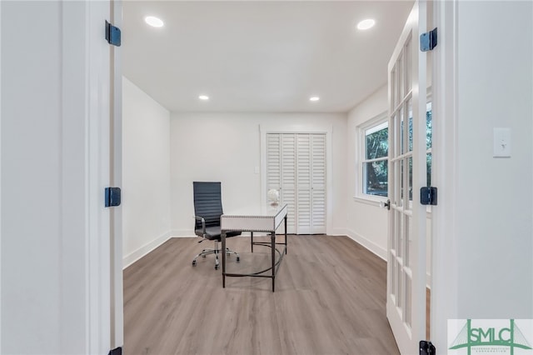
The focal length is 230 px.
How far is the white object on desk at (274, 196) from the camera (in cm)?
333.3
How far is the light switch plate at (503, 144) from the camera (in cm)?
90.7
